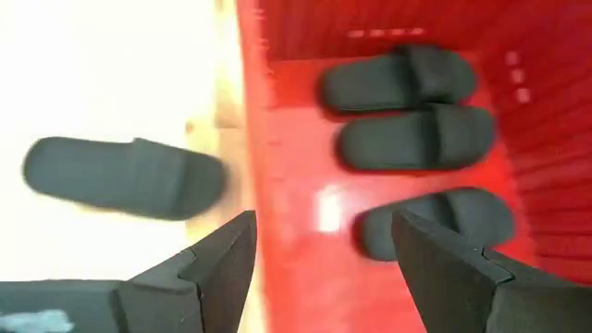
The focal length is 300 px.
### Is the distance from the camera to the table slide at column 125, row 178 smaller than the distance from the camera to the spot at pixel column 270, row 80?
yes

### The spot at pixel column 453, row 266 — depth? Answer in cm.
I'd estimate 7.1 cm.

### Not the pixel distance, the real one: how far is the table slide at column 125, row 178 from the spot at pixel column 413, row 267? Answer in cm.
The distance is about 34.3 cm.

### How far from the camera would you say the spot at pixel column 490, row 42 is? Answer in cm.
That's 48.2 cm.

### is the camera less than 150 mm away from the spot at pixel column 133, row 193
no

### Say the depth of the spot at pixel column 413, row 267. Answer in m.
0.091 m from the camera.

